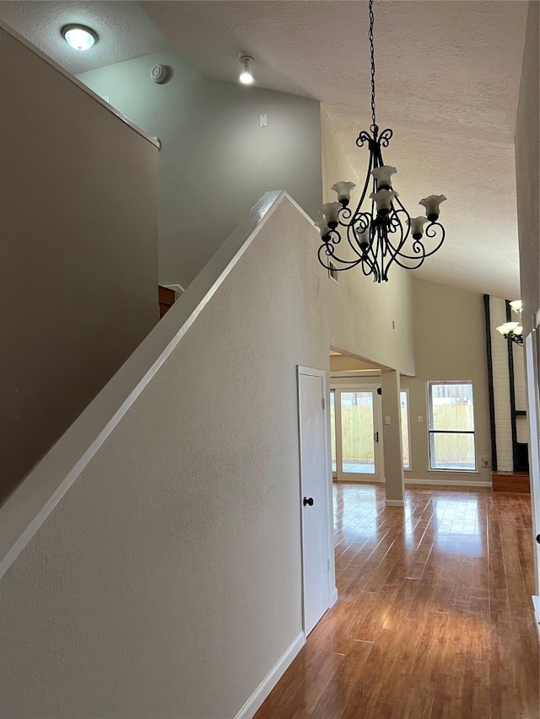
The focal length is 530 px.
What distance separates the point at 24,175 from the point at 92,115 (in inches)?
26.7

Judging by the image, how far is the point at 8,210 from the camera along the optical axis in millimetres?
2211

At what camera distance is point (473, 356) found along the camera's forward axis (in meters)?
10.4

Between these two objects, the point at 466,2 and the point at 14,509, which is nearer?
the point at 14,509

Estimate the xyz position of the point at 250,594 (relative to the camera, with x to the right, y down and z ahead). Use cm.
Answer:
(-10, 124, 280)

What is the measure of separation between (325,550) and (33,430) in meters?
2.77

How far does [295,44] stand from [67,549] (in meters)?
3.73

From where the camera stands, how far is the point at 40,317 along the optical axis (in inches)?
92.7

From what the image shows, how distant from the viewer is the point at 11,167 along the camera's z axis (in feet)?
7.37

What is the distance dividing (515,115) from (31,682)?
3.98m

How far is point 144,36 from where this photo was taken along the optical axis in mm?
5371

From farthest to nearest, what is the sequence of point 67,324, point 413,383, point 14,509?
point 413,383 > point 67,324 > point 14,509

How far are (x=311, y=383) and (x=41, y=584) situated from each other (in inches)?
113

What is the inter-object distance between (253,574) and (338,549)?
11.2 ft

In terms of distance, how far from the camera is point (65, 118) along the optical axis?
8.45 feet

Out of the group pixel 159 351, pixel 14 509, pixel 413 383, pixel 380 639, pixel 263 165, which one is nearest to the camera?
pixel 14 509

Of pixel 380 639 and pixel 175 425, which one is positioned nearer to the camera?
pixel 175 425

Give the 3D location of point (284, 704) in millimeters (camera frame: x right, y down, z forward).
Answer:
(80, 1875, 2887)

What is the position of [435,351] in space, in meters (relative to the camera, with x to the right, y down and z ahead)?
(3.32, -0.15, 10.65)

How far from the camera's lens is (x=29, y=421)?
7.50 ft

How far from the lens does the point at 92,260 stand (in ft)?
8.95

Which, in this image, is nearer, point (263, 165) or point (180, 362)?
point (180, 362)

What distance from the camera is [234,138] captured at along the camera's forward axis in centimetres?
553
